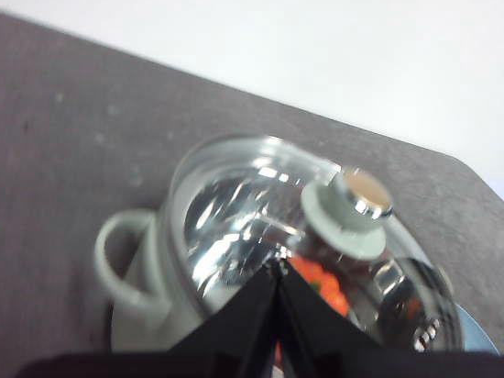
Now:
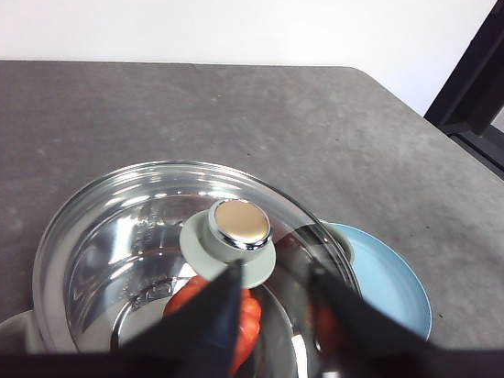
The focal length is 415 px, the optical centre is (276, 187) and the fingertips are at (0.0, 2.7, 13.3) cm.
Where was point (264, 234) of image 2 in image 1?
[383, 208]
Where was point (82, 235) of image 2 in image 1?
[212, 175]
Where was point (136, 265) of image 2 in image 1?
[240, 241]
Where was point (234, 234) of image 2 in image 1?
[358, 194]
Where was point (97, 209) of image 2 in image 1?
[228, 165]
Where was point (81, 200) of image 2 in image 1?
[217, 146]
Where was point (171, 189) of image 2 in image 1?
[293, 175]
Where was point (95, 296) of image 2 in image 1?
[203, 244]
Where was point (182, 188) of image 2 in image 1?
[302, 178]
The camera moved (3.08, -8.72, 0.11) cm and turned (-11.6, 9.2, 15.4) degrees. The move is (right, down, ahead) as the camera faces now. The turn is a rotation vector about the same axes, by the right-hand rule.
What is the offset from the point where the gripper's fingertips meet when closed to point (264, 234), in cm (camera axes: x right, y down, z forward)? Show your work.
Same point in image 1: (383, 208)
Lens distortion: small
Without the rotation = (383, 208) rotated by (11.6, -9.2, -15.4) degrees = (306, 105)
Disparity in y = 105 − 234 = -129 px
Pixels from centre = 105 − 187 = -82 px
Depth = (focal length × move down − pixels from centre × move ahead) / disparity = (415 × (-8.72) − (-82) × 0.11) / (-129) = (-3618.8 − (-9.02)) / (-129) = -3609.78 / (-129) = 28.0 cm
Right of the camera = (x − centre x) × depth / focal length = (264 − 276) × 28.0 / 415 = -0.8 cm
Down from the camera = (y − centre y) × depth / focal length = (234 − 187) × 28.0 / 415 = 3.2 cm
From the fingertips = (right, down, depth) − fingertips = (-0.8, 3.2, 28.0) − (0.0, 2.7, 13.3) = (-0.8, 0.5, 14.7) cm
Between the fingers? no
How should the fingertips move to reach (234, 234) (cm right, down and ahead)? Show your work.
Same point in image 1: (358, 194)
Lens distortion: small
Without the rotation = (358, 194) rotated by (11.6, -9.2, -15.4) degrees = (280, 97)
Disparity in y = 97 − 234 = -137 px
Pixels from centre = 97 − 187 = -90 px
Depth = (focal length × move down − pixels from centre × move ahead) / disparity = (415 × (-8.72) − (-90) × 0.11) / (-137) = (-3618.8 − (-9.9)) / (-137) = -3608.9 / (-137) = 26.3 cm
Right of the camera = (x − centre x) × depth / focal length = (234 − 276) × 26.3 / 415 = -2.7 cm
Down from the camera = (y − centre y) × depth / focal length = (234 − 187) × 26.3 / 415 = 3.0 cm
From the fingertips = (right, down, depth) − fingertips = (-2.7, 3.0, 26.3) − (0.0, 2.7, 13.3) = (-2.7, 0.3, 13.0) cm
Between the fingers? no
